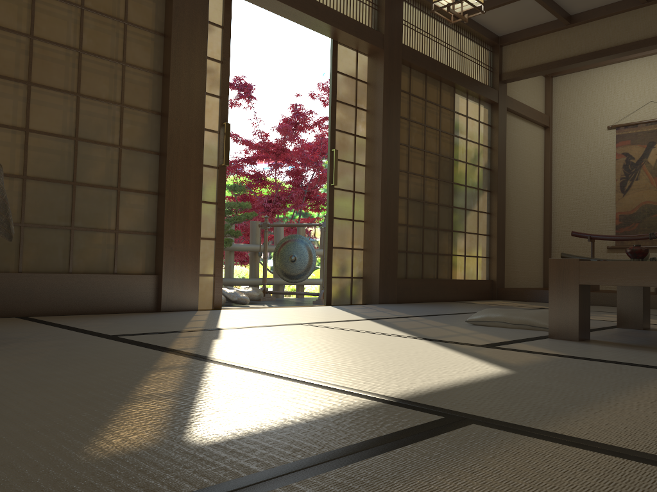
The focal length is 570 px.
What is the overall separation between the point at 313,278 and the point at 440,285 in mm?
2758

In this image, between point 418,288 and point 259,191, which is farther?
point 259,191

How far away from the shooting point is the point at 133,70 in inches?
135

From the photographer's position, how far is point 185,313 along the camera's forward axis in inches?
131

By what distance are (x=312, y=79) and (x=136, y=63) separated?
28.8 ft

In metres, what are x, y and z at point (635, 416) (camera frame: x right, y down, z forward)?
(0.60, 0.33, 1.11)

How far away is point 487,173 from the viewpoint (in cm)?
640

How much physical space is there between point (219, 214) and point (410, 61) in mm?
2492

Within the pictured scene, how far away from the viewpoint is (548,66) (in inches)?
239

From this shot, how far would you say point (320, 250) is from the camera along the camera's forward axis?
8155 mm

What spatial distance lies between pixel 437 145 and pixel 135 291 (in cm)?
348

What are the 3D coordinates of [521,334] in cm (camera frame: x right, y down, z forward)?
(89, 41, 261)

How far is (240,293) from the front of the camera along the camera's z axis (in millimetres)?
5898

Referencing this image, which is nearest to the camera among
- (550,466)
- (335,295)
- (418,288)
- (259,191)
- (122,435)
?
(550,466)

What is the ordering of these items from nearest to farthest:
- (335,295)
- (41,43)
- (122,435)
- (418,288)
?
(122,435) < (41,43) < (335,295) < (418,288)

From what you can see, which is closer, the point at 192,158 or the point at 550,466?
the point at 550,466

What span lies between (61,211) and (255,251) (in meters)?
4.26

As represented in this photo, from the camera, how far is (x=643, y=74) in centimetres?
671

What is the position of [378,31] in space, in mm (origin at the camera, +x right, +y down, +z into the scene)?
(445, -1896, 5027)

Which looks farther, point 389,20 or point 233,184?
point 233,184

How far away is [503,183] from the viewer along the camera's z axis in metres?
6.49

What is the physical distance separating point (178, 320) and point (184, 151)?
3.90 ft

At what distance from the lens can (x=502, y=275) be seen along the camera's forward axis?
6.44m
